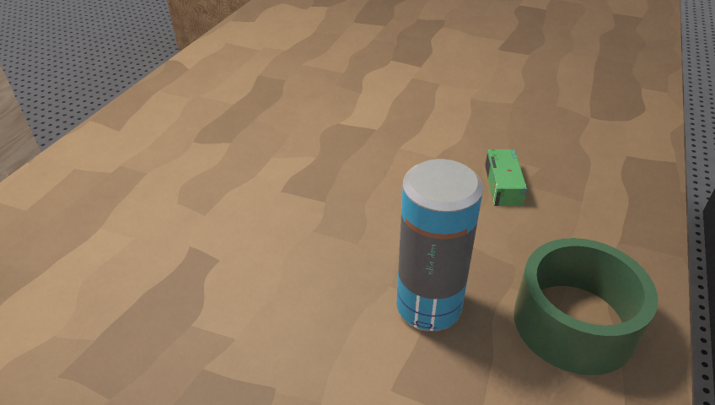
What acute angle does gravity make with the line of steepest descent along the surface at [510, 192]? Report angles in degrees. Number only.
2
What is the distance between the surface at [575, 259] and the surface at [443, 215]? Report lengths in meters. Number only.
0.159
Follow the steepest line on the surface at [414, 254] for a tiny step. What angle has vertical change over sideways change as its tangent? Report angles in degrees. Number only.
90
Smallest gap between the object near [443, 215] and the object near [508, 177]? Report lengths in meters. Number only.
0.117
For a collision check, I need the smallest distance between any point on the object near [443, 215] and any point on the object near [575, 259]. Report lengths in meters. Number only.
0.041
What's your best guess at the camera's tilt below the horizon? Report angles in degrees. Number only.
41
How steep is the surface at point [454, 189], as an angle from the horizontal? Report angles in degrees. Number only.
0
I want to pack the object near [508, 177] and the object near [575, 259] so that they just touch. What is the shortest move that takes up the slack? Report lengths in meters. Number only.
0.092
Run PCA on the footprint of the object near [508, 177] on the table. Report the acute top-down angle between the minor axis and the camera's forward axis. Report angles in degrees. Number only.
89
